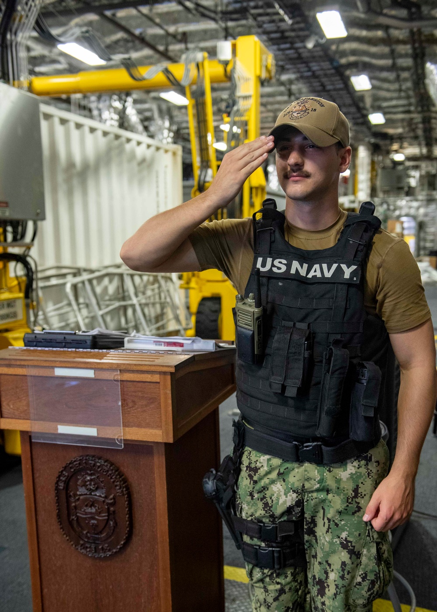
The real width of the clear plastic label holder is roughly 27cm.
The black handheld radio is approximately 6cm in width.
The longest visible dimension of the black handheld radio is 24cm.
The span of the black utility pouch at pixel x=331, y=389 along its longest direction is 23cm.
